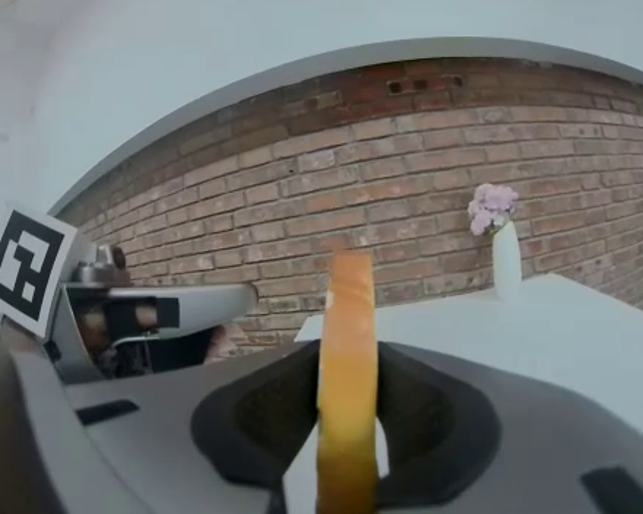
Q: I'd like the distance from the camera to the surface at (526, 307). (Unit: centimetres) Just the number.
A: 38.7
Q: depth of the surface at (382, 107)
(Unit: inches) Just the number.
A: 19.7
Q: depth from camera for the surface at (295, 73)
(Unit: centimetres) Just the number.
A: 45.9
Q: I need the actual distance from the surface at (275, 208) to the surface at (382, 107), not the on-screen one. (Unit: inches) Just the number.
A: 16.3
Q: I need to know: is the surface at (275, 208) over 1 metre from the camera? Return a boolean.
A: False
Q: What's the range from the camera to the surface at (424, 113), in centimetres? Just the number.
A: 47.7
